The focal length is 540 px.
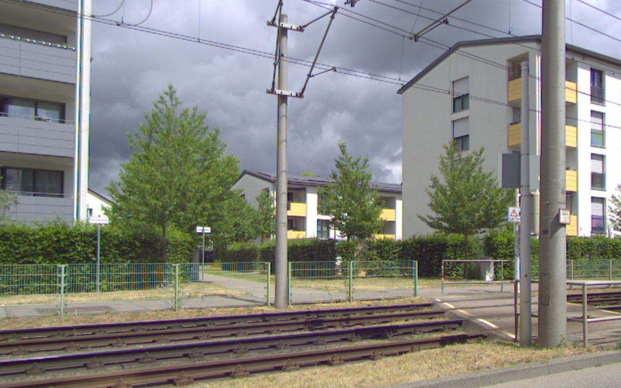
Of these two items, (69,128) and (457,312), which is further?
(69,128)

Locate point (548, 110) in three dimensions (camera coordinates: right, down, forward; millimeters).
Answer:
(3292, -1099, 7778)

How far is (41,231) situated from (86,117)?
6.38 meters

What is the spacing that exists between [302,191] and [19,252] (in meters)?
40.9

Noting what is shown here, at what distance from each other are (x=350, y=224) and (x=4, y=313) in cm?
1822

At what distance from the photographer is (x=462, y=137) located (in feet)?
128

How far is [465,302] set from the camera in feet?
43.0

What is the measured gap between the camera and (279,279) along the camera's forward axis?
13700 mm

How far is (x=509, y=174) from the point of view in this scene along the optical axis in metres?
8.28

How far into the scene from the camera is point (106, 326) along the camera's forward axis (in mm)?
10099

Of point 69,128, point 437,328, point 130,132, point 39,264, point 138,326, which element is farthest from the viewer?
point 130,132

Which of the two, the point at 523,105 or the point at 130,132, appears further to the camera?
the point at 130,132

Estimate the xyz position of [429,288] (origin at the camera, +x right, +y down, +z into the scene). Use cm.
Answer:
(385, 298, 1763)

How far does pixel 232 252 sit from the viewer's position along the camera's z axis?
1860 inches

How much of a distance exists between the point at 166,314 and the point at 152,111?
17.0 metres

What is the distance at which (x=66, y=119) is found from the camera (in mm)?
22286

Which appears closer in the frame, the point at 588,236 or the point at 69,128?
the point at 69,128

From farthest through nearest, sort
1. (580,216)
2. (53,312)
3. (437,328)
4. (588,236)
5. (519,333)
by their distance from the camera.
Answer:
(580,216)
(588,236)
(53,312)
(437,328)
(519,333)

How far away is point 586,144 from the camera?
120 feet

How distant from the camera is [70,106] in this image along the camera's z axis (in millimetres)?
22453

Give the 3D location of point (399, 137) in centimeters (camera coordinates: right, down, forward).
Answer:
(698, -431, 4380)

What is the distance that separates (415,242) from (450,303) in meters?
15.3

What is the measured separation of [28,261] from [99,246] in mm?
2135
